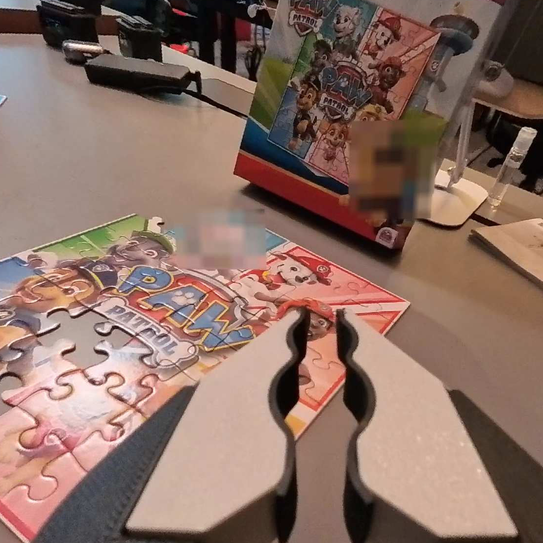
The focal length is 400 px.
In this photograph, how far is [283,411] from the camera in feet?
0.329

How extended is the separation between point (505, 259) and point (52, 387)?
1.274 feet

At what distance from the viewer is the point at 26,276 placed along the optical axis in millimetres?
284

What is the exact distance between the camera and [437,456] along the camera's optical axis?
67 millimetres

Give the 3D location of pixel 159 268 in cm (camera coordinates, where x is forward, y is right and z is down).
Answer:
(30.7, -7.8, 0.3)

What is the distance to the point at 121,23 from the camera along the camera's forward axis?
74.6 centimetres

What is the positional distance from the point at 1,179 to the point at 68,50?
15.54 inches

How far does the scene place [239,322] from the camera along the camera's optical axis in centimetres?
26.6

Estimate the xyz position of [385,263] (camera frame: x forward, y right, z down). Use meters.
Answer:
(0.349, 0.104, -0.003)

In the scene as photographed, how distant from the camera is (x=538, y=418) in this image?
21.5cm

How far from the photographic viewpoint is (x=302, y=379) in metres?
0.228

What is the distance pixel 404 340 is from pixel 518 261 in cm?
19.1

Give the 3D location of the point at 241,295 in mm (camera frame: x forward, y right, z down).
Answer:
(290, -19, 21)

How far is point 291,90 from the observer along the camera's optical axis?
0.385 meters

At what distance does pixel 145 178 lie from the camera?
42.5 centimetres
